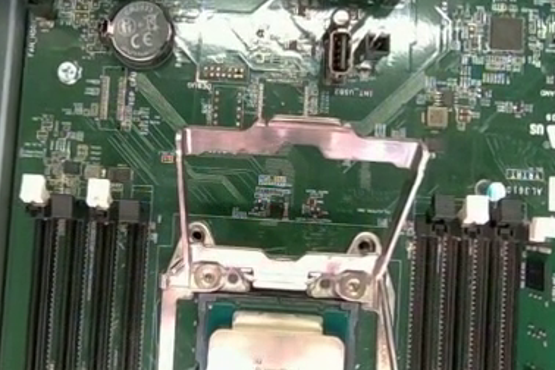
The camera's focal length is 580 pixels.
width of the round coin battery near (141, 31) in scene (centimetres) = 2.1
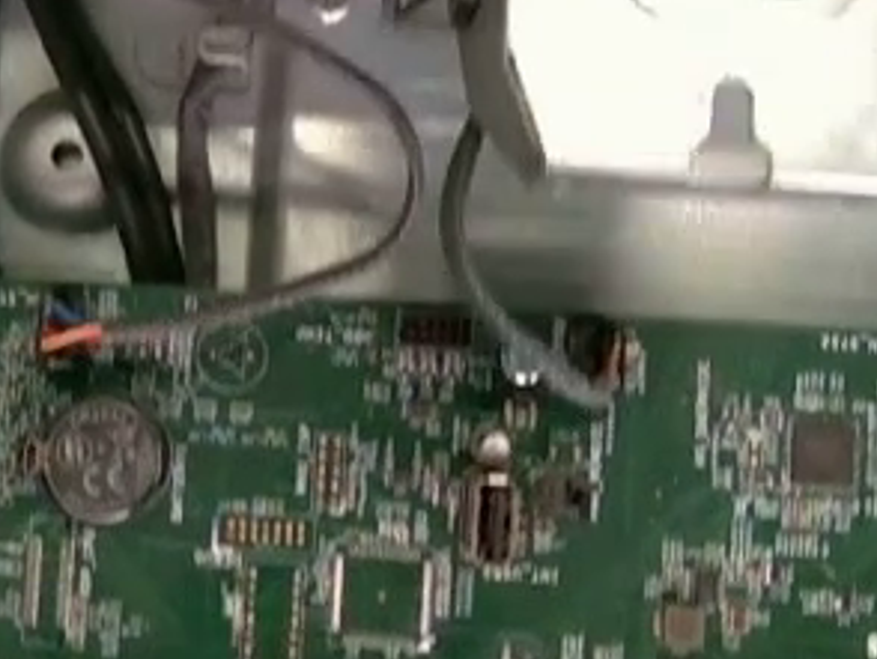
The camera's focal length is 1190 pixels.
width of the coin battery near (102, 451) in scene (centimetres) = 2.1
